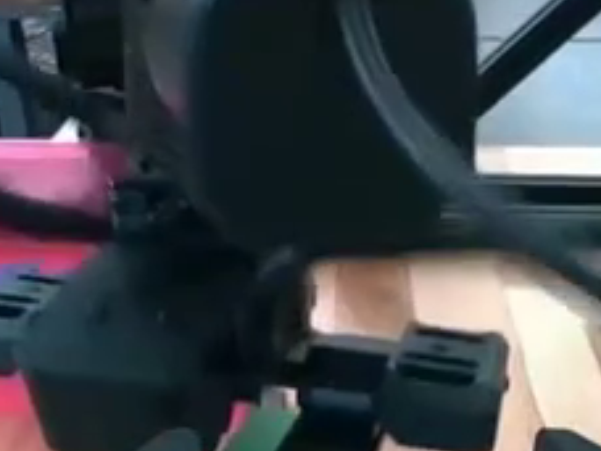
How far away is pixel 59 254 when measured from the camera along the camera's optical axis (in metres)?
0.526

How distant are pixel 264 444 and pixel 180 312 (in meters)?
0.127

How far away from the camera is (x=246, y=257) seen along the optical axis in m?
0.244

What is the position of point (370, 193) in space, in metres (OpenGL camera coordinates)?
(0.014, 0.006, -0.173)

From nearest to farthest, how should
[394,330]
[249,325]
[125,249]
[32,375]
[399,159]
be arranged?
[399,159]
[32,375]
[249,325]
[125,249]
[394,330]

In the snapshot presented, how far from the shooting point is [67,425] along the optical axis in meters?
0.207

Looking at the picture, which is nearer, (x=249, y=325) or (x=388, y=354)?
(x=249, y=325)

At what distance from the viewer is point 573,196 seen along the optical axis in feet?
1.925

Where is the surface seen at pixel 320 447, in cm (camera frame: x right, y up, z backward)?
(0.6, -6.5, -24.7)

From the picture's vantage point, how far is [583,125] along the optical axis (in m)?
3.004

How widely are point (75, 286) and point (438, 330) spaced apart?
0.368 ft

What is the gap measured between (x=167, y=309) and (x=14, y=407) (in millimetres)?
197

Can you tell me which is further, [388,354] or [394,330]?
[394,330]

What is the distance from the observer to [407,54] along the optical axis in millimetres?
172

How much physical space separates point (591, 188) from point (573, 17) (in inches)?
5.49

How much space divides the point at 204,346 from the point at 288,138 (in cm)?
6.6

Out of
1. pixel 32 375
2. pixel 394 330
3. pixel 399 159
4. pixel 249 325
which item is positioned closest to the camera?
pixel 399 159

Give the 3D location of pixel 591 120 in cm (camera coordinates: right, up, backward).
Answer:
(101.5, 36.1, -303.5)

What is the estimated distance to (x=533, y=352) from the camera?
43.5 cm

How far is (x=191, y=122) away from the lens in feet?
0.529

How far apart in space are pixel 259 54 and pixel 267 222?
0.104 feet

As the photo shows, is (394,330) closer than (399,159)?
No

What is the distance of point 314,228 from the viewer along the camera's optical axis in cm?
17.2
